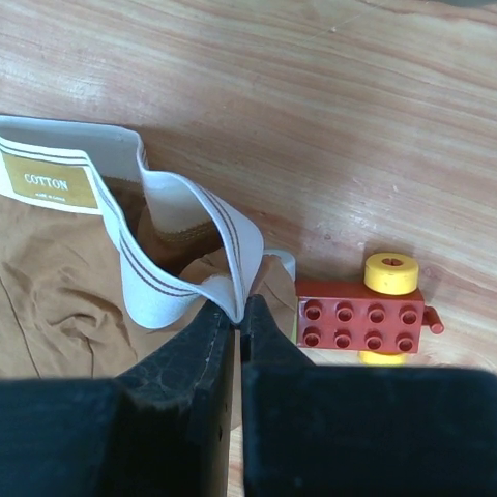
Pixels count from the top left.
Width-wise, the yellow knob at (x=391, y=268) comes in at 2.6 cm.
In camera coordinates, the yellow knob at (x=391, y=268) has a depth of 22.4 cm.
